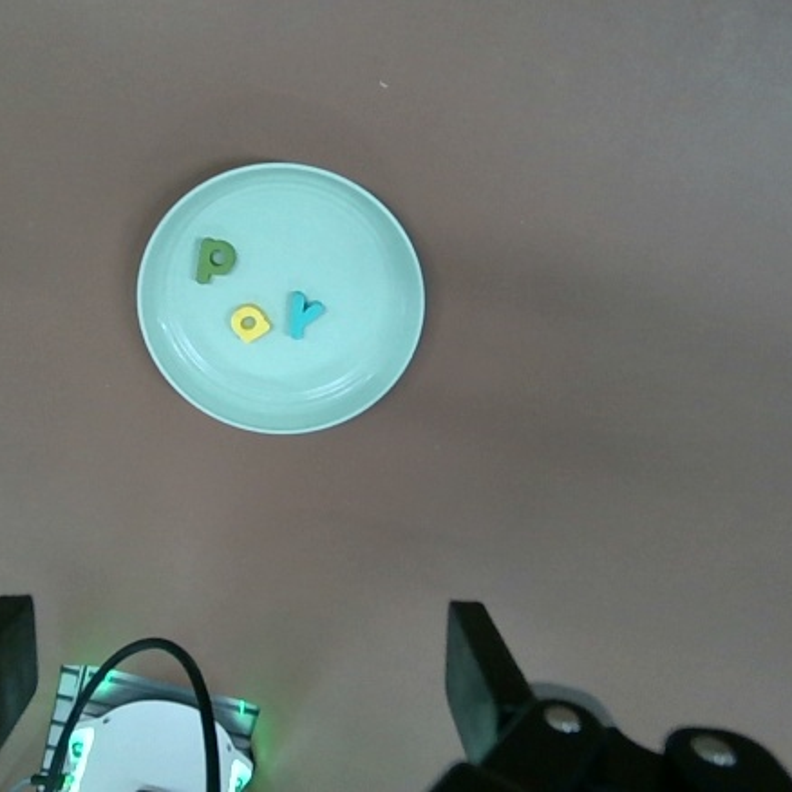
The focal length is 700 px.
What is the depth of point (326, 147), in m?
0.462
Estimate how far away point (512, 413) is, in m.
0.540
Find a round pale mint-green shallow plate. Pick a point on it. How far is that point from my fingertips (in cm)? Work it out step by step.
Where the fingertips would meet: at (247, 615), depth ≈ 16.4 cm
Round pale mint-green shallow plate: at (281, 297), depth ≈ 50.2 cm
Forward = object depth − fingertip depth = 50.2 − 16.4 = 33.8 cm
Right of the fingertips ≈ 0.2 cm
Down from the fingertips ≈ -10.5 cm
Distance = √(forward² + right² + down²) = √(33.8² + 0.2² + (-10.5)²) = 35.4 cm
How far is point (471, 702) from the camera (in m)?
0.128
